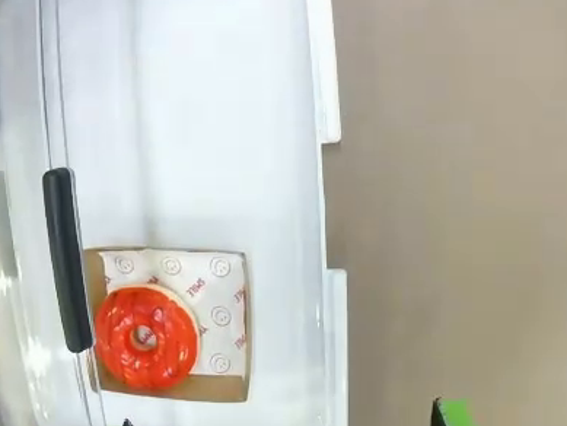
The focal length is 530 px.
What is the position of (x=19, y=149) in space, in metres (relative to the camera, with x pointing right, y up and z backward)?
(-0.235, 0.062, -0.432)

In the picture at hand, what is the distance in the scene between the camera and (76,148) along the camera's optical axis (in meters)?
0.431

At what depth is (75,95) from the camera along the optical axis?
1.395 feet

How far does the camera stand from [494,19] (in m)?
0.396

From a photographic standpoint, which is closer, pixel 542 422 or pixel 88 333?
pixel 88 333

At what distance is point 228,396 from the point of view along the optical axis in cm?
42.7

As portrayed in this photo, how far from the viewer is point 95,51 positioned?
41.8 centimetres

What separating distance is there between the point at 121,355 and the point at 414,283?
0.253m

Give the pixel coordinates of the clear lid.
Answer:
(12, 206)

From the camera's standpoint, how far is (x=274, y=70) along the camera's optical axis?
0.409 metres

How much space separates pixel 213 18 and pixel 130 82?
87 millimetres

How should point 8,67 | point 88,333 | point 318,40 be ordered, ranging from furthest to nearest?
point 8,67, point 318,40, point 88,333

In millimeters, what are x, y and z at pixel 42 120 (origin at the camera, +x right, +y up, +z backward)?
(-210, 86, -430)

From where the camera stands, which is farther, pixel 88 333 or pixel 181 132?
pixel 181 132

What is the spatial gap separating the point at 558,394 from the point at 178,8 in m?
0.479

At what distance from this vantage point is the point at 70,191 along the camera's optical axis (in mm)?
242

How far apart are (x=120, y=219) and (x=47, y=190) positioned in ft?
0.659

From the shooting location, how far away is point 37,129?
0.431m
